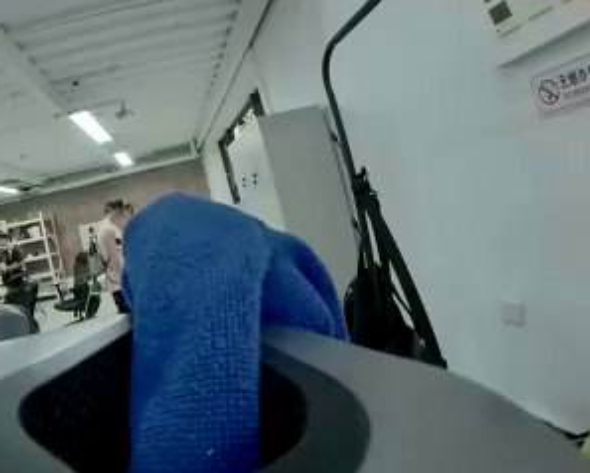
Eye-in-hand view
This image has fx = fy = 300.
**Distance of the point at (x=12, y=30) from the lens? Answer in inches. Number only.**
40.2

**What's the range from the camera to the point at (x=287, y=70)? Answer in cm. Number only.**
199.1

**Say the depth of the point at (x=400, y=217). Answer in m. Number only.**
1.545

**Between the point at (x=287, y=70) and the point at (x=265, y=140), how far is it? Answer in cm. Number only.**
75.0

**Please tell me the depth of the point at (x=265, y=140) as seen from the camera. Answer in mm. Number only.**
1632

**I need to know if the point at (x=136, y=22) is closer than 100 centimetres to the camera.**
no

